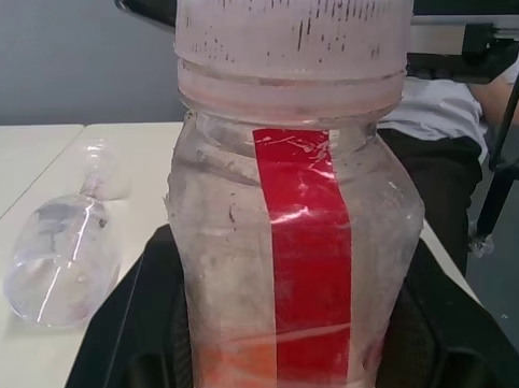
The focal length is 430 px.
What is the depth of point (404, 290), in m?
0.066
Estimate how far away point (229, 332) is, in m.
0.067
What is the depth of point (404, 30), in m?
0.061
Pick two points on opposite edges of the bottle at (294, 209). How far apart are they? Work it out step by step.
Physical size ≈ 4.0 cm
Edge pixels: (167, 209), (422, 209)
Size in pixels = 422 - 167 = 255 px
